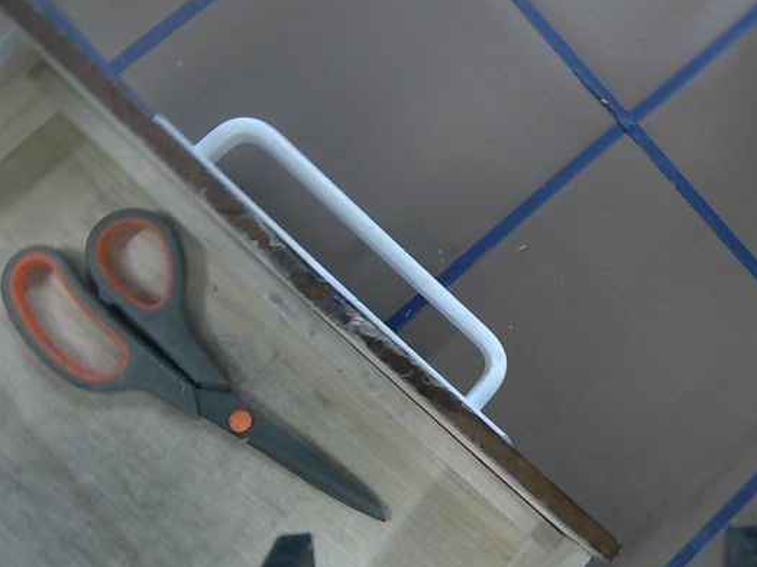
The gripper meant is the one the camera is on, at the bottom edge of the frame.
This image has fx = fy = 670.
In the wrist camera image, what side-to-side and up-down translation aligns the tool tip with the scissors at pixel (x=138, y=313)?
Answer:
left: 158 mm and up: 38 mm
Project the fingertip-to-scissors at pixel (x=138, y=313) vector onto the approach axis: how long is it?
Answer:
about 140 mm
